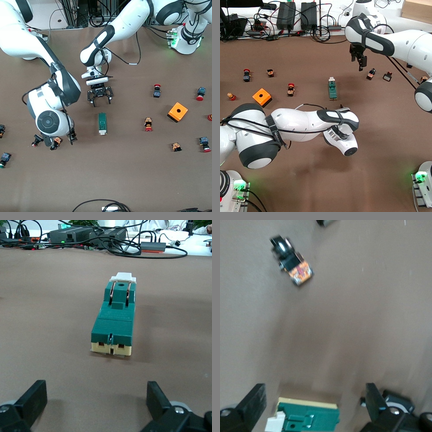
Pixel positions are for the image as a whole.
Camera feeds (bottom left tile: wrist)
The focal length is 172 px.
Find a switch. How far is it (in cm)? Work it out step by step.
Pixel: (114, 319)
Edge pixels: (99, 312), (134, 315)
Size in pixels = √((134 - 99)² + (315 - 312)²) = 35 px
Real size ≈ 4.4 cm
Depth = focal length · real size / size in pixels = 172 · 4.4 / 35 = 21.6 cm
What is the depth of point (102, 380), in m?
0.164
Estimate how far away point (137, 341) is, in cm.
21.1
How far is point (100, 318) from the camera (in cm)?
20.1
